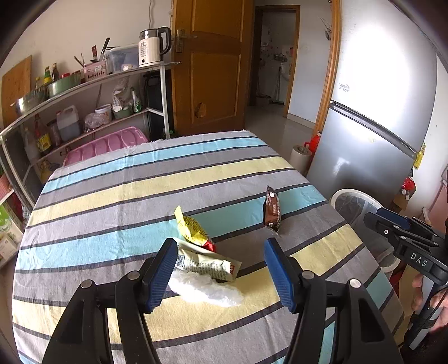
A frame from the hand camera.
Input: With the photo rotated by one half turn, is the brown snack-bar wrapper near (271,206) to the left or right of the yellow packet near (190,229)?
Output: left
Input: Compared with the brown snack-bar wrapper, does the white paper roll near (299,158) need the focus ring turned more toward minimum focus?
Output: no
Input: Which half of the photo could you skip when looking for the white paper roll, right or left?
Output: left
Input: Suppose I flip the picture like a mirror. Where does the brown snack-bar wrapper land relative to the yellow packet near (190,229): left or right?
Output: left
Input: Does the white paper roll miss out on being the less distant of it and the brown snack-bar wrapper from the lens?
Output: yes
